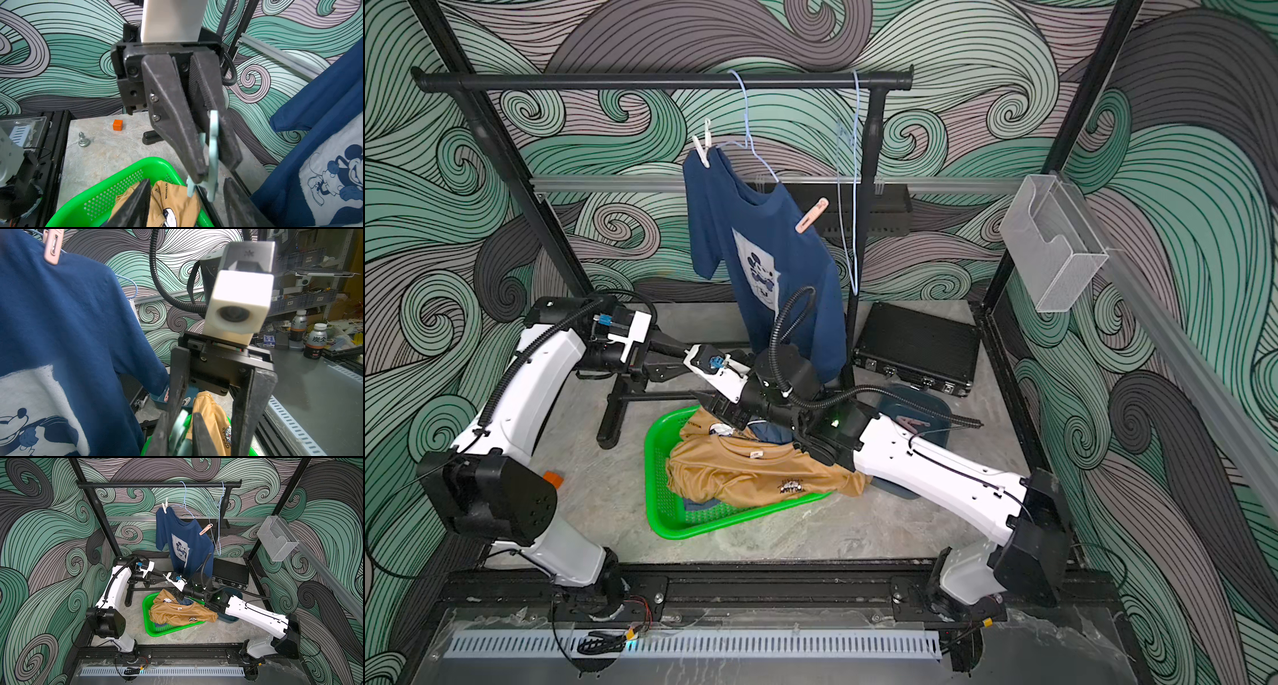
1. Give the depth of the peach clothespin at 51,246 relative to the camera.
168 millimetres.
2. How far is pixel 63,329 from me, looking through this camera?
189 millimetres.
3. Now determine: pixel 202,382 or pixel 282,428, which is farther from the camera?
Pixel 282,428.
